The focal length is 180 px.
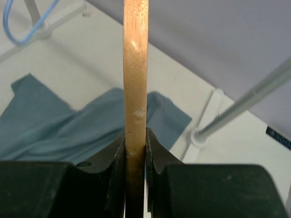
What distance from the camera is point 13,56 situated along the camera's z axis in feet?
1.614

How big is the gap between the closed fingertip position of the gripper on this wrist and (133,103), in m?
0.066

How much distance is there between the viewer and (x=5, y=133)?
41.0cm

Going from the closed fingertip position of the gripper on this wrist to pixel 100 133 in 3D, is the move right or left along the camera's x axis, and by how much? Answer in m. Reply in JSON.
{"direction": "left", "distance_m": 0.100}

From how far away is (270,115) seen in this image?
56.3 centimetres

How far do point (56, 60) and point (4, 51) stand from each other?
0.128 m

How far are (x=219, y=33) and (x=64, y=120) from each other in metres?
0.464

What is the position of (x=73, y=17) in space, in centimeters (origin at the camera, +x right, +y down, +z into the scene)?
(-24.3, -31.7, 59.5)

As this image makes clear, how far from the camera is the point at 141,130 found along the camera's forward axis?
3.68 inches

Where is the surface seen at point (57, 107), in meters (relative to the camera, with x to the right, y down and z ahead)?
(-0.228, -0.010, 0.460)

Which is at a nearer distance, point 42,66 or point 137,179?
point 137,179

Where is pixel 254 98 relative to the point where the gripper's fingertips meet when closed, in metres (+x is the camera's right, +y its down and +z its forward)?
(0.179, -0.037, 0.129)

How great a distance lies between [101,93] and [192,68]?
31.7 centimetres

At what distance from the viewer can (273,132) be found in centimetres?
57.3

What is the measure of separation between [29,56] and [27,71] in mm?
49

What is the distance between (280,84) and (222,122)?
142mm

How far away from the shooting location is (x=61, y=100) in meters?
0.470

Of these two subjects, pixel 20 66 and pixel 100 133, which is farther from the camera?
pixel 20 66

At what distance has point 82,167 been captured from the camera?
0.069 m

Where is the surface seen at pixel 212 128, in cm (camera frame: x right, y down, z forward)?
(15.1, 3.8, 39.9)

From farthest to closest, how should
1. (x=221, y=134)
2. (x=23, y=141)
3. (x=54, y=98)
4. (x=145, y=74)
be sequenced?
(x=221, y=134) > (x=54, y=98) > (x=23, y=141) > (x=145, y=74)

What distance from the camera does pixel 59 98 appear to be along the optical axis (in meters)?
0.470

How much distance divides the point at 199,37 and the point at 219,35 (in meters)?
0.057

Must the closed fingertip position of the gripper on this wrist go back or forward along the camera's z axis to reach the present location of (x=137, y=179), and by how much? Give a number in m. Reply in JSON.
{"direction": "back", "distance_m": 0.049}

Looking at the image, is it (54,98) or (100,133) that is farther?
(54,98)

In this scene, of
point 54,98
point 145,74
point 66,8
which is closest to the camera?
point 145,74

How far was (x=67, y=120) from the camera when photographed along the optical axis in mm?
452
